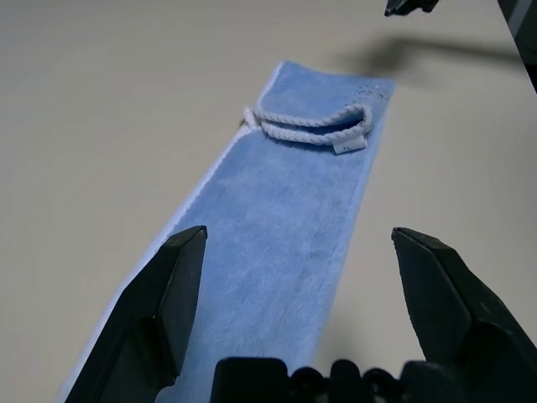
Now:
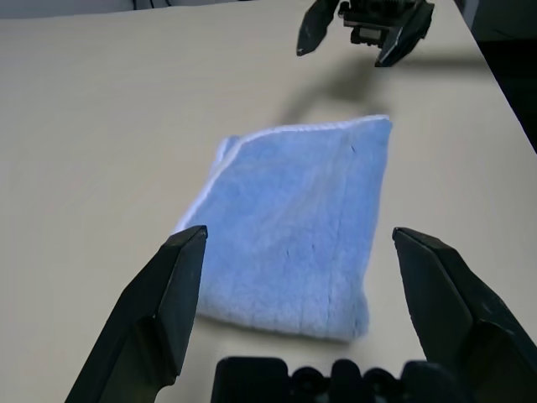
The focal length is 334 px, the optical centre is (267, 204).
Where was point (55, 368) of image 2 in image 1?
[81, 279]
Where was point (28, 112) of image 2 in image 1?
[74, 38]
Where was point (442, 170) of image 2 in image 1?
[500, 162]
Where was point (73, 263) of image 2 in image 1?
[107, 185]
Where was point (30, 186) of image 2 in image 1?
[70, 107]
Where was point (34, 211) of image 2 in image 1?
[73, 131]
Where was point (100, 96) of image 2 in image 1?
[149, 34]
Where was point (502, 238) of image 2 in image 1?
out of view
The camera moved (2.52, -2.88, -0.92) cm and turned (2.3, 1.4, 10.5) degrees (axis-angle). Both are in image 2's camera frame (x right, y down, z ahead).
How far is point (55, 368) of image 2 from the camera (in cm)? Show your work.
Same point in image 1: (81, 279)
Lens distortion: small
With the camera's turn undone = (81, 279) rotated by (-2.3, -1.4, -10.5) degrees = (86, 329)
Parallax in y = 329 − 368 = -39 px
Pixels from centre = 329 − 204 = 125 px
Depth = (focal length × move down − pixels from centre × move ahead) / parallax = (334 × (-2.88) − 125 × (-0.92)) / (-39) = (-961.92 − (-115)) / (-39) = -846.92 / (-39) = 21.7 cm
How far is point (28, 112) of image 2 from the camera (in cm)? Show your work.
Same point in image 1: (74, 38)
Lens distortion: small
With the camera's turn undone = (74, 38) rotated by (-2.3, -1.4, -10.5) degrees = (40, 90)
Parallax in y = 90 − 112 = -22 px
Pixels from centre = 90 − 204 = -114 px
Depth = (focal length × move down − pixels from centre × move ahead) / parallax = (334 × (-2.88) − (-114) × (-0.92)) / (-22) = (-961.92 − 104.88) / (-22) = -1066.8 / (-22) = 48.5 cm
